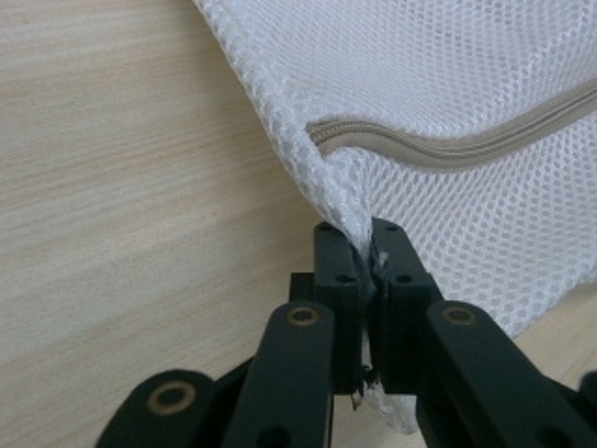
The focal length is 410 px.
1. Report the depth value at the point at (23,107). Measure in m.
Roughly 0.126 meters from the viewpoint.
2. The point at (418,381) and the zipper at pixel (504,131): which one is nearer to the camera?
The closer one is the point at (418,381).
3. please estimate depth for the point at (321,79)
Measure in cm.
Roughly 14.8 centimeters.
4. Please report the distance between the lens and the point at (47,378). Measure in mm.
Estimated at 105 millimeters.
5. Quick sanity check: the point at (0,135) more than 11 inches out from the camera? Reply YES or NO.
NO
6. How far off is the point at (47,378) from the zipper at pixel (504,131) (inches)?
About 7.1 inches, straight-line.
